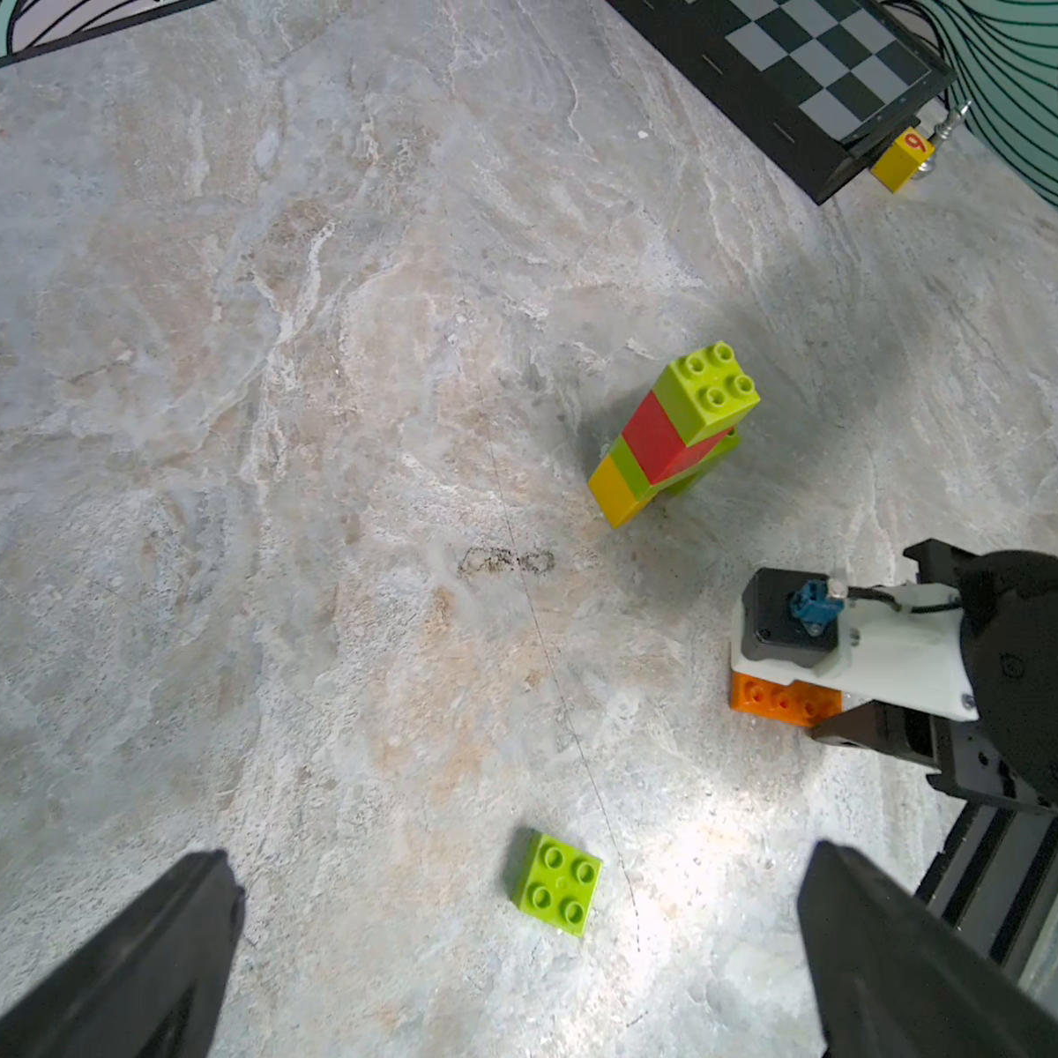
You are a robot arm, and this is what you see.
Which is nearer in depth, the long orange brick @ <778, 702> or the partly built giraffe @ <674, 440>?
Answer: partly built giraffe
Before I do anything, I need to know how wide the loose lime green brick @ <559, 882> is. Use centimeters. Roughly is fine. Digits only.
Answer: 4
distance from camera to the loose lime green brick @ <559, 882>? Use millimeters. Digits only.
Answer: 280
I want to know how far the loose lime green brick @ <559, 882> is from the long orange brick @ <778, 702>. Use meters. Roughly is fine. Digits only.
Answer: 0.15
